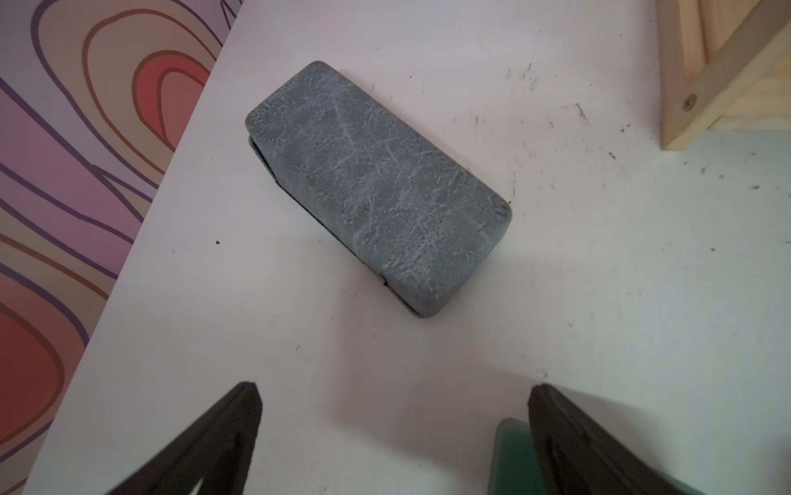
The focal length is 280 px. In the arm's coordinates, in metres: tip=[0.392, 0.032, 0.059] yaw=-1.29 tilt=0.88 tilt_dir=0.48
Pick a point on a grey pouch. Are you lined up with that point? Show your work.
Grey pouch: pixel (375, 188)
Spot straight below the gripper: (418, 389)
Gap right in the image ≈ -0.014 m
Gap up in the image ≈ 0.088 m
Image right, in the arm's axes = (cos(yaw), sin(yaw)) = (cos(-1.29), sin(-1.29)) = (0.277, -0.961)
Image up, in the arm's axes = (-sin(yaw), cos(yaw)) = (0.961, 0.277)
Move = gap right * image right + gap up * image up = -0.014 * (0.277, -0.961) + 0.088 * (0.961, 0.277) = (0.081, 0.038) m
Target = tip + move = (0.392, 0.032) + (0.081, 0.038) = (0.473, 0.070) m
Length of the move = sqrt(0.081^2 + 0.038^2) = 0.089 m
Lined up (within 0.02 m)? 0.089 >= 0.02, so no
